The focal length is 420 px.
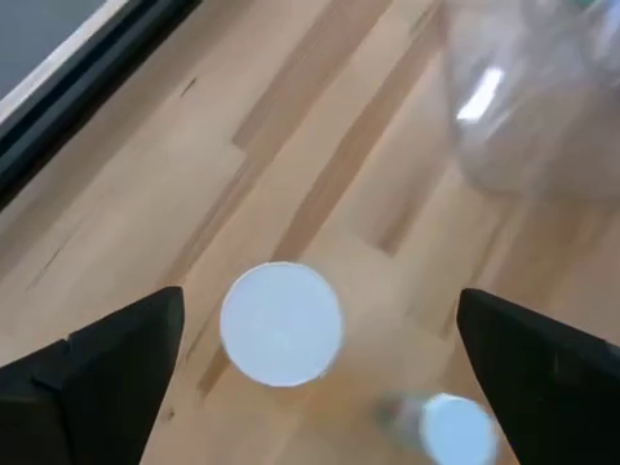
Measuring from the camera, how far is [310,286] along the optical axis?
0.501 feet

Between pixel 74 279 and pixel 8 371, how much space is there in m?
0.153

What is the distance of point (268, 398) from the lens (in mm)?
199

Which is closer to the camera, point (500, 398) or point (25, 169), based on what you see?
point (500, 398)

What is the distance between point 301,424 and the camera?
0.199m

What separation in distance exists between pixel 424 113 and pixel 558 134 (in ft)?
0.294

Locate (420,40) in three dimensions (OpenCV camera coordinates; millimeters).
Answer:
(71, -124, 274)

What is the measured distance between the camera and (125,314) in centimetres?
8.4

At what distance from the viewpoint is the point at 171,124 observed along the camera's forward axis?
8.98 inches

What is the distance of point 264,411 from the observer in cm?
19.7

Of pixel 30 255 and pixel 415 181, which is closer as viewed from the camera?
pixel 30 255

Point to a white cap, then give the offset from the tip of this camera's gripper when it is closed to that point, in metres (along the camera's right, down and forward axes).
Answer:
(282,322), offset (-0.015, 0.012, 0.038)

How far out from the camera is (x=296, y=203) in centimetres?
22.9

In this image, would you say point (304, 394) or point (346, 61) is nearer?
point (304, 394)

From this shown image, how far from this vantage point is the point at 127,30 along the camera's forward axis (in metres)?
0.225

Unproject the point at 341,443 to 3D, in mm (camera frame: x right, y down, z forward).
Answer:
(15, 101, 200)

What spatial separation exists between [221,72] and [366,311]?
6.25 inches
